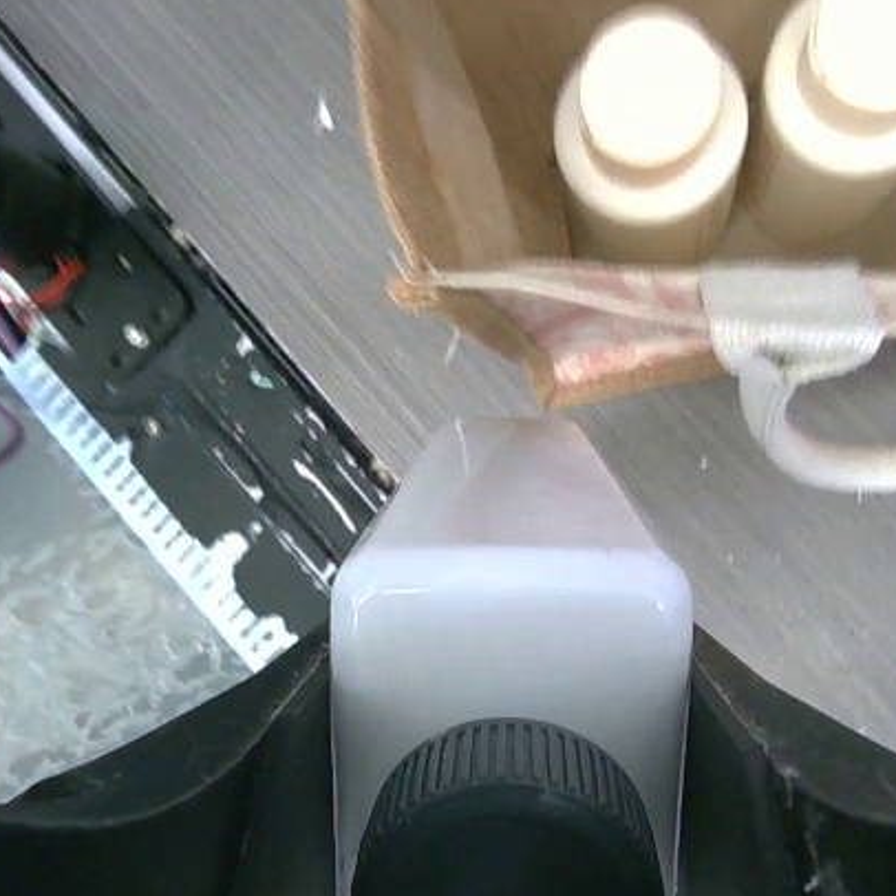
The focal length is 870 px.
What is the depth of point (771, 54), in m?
0.30
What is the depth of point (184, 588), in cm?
49.5
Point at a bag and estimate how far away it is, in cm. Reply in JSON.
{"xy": [813, 334], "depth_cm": 20.9}
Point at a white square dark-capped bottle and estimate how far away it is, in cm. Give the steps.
Position in the image: (515, 616)
Edges: (334, 730), (685, 730)
Apparent size = 685 − 334 = 351 px
True size ≈ 4.5 cm
Depth = focal length × true size / apparent size = 870 × 4.5 / 351 = 11.2 cm
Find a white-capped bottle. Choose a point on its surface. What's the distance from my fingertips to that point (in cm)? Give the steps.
Where the fingertips would meet: at (511, 626), depth ≈ 14.9 cm
White-capped bottle: at (652, 109), depth ≈ 27.8 cm
Ahead = object depth − fingertip depth = 27.8 − 14.9 = 12.9 cm
Right of the fingertips ≈ 4.3 cm
Down from the fingertips ≈ -15.1 cm
Distance = √(ahead² + right² + down²) = √(12.9² + 4.3² + (-15.1)²) = 20.3 cm
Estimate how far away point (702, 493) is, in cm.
44.1
